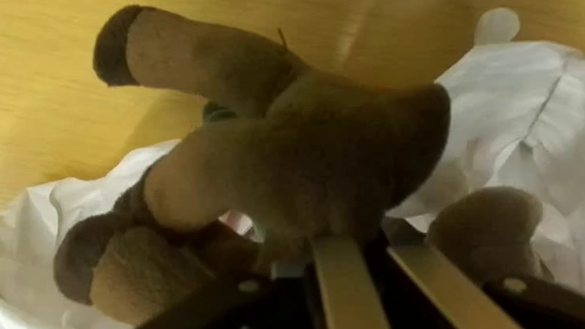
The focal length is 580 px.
Q: the surface at column 67, row 189 further from lens than the surface at column 497, row 287
A: Yes
Q: Which is nearer in depth, the surface at column 22, row 147 or the moose located at column 312, row 151?
A: moose located at column 312, row 151
Q: From where the camera is, is the surface at column 308, row 261 the more distant one compared to the surface at column 325, row 36?
A: No
Q: what is distance of the surface at column 184, row 313 to the camera
Use inches.
A: 4.2
Q: please estimate depth for the surface at column 209, row 303
Use inches.
A: 4.3
Q: If you measured straight from the moose located at column 312, row 151 to the surface at column 67, row 189 with a ruler, what would you get? Use inches.
A: 10.0
